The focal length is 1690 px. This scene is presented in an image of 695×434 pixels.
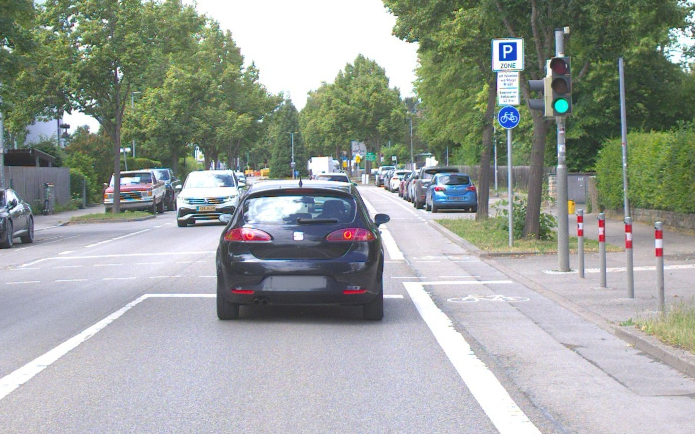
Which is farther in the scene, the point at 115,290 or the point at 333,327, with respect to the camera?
the point at 115,290

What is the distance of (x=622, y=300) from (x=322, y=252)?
490cm

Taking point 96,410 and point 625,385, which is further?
point 625,385

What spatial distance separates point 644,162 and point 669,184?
341 centimetres

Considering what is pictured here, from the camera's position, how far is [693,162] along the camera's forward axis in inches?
1443

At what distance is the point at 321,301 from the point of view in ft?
53.6

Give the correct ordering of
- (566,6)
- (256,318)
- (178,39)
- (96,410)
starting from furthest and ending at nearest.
(178,39) > (566,6) > (256,318) > (96,410)

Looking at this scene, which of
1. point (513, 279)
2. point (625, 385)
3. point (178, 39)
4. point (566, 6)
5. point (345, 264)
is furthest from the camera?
point (178, 39)

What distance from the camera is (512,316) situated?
18329 mm

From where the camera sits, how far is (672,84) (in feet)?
199

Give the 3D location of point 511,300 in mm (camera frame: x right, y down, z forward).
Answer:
(1998, 1011, 20695)

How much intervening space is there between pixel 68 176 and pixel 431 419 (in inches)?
2415

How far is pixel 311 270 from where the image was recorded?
53.6 ft

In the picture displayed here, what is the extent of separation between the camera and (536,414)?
434 inches

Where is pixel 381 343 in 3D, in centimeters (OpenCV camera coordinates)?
(31, 115, 1548)

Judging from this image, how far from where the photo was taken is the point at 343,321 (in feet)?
57.8

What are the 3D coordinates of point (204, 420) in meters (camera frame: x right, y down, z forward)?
(-0.89, 1.26, 10.58)

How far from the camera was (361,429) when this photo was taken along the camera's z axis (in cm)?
1032

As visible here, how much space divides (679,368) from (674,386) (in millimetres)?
1132

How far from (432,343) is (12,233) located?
24.2 m

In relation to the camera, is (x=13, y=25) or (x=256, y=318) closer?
(x=256, y=318)

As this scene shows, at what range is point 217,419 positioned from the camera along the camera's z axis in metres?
10.6

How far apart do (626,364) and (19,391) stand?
4899 millimetres
